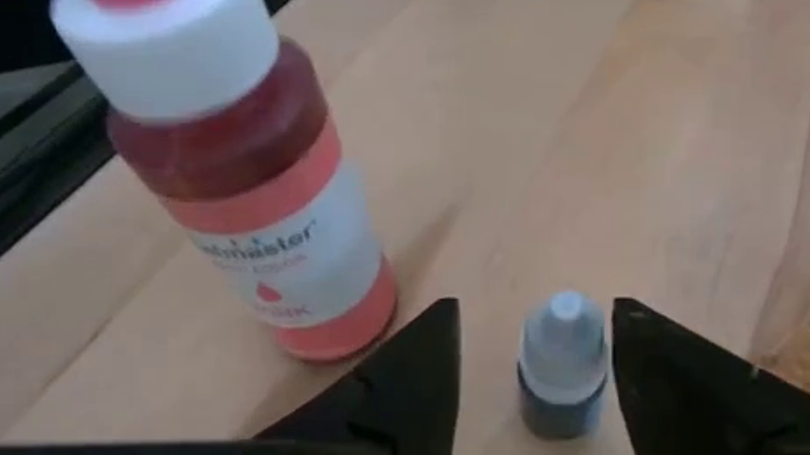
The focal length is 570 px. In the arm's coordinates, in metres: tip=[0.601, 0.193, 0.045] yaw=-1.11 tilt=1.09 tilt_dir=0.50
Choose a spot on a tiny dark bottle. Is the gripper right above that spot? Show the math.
Tiny dark bottle: pixel (561, 366)
Going straight down, the gripper lands at: (542, 318)
Gap right in the image ≈ 0.003 m
Gap up in the image ≈ -0.009 m
Image right, in the arm's axes = (cos(yaw), sin(yaw)) = (cos(-1.11), sin(-1.11)) = (0.445, -0.896)
Image up, in the arm's axes = (-sin(yaw), cos(yaw)) = (0.896, 0.445)
Move = gap right × image right + gap up × image up = 0.003 × (0.445, -0.896) + (-0.009) × (0.896, 0.445) = (-0.007, -0.007) m
Target = tip + move = (0.601, 0.193) + (-0.007, -0.007) = (0.594, 0.186) m
Length of the move = √((-0.007)² + (-0.007)²) = 0.010 m
Lined up (within 0.02 m)? 0.010 < 0.02, so yes
